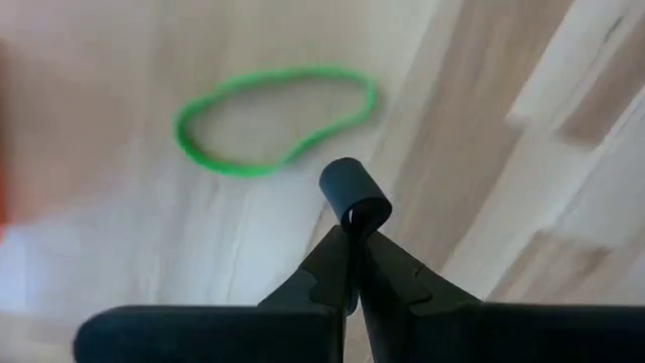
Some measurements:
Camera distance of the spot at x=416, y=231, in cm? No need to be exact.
Around 15 cm.
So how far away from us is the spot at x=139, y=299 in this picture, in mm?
It's 164 mm away.
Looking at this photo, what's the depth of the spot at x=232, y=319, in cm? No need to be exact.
Maybe 3 cm.
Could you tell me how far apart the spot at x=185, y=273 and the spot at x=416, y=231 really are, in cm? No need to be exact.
It's about 11 cm.
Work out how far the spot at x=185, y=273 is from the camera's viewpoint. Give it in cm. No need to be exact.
The camera is 16 cm from the spot at x=185, y=273.
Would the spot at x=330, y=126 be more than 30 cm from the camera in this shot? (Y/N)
N
